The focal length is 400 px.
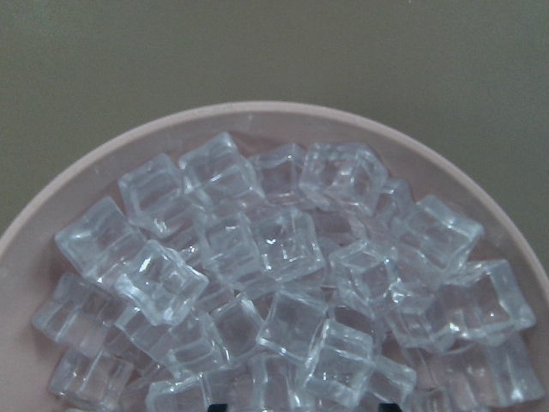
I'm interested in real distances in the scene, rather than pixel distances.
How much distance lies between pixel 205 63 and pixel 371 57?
9.5cm

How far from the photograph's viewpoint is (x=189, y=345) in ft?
0.564

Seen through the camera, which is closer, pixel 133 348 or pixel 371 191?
pixel 371 191

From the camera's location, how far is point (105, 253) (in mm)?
148

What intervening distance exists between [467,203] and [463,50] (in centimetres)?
13.7

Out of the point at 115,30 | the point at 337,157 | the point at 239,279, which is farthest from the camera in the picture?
the point at 115,30

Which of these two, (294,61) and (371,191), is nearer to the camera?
(371,191)

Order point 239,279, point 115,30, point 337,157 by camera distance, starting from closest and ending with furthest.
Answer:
point 337,157, point 239,279, point 115,30

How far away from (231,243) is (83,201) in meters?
0.056

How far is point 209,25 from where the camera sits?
22.8 cm

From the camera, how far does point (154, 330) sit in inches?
6.48

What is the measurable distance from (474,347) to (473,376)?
0.012 meters

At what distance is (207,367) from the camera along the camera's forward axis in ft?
0.583

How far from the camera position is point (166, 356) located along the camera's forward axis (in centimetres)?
17.0

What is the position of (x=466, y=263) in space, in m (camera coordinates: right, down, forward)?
(0.067, 0.019, 0.141)

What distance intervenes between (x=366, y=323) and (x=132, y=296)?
94 millimetres

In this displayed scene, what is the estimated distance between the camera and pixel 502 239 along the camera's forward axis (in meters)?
0.133

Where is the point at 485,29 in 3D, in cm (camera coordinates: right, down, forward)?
(12.1, -10.3, 22.9)

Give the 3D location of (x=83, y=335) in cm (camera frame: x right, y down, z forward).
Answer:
(-7.5, 5.0, 15.7)

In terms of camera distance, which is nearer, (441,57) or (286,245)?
(286,245)

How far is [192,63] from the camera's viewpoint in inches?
8.95

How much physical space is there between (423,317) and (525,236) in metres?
0.116

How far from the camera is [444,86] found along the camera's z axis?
22.8cm
